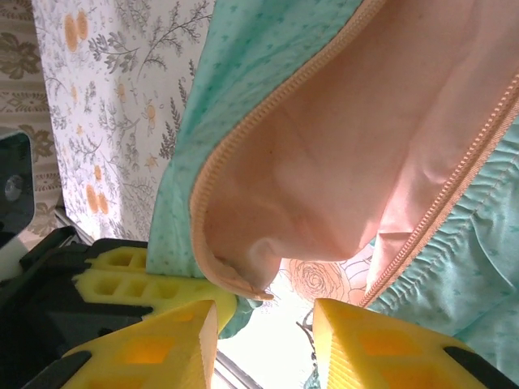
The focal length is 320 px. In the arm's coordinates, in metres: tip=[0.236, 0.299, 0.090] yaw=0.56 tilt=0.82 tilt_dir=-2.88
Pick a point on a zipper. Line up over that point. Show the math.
Zipper: pixel (501, 117)
Spot straight below the gripper: (370, 251)
Gap right in the image ≈ 0.040 m
Gap up in the image ≈ 0.056 m
Image right, in the arm's axes = (cos(yaw), sin(yaw)) = (cos(0.56), sin(0.56)) = (0.847, 0.531)
Image up, in the arm's axes = (-sin(yaw), cos(yaw)) = (-0.531, 0.847)
Move = gap right × image right + gap up × image up = 0.040 × (0.847, 0.531) + 0.056 × (-0.531, 0.847) = (0.004, 0.069) m
New position = tip + move = (0.236, 0.299) + (0.004, 0.069) = (0.240, 0.368) m
Length of the move = √(0.004² + 0.069²) = 0.069 m
Lined up to begin with (within 0.02 m)? 0.069 ≥ 0.02, so no
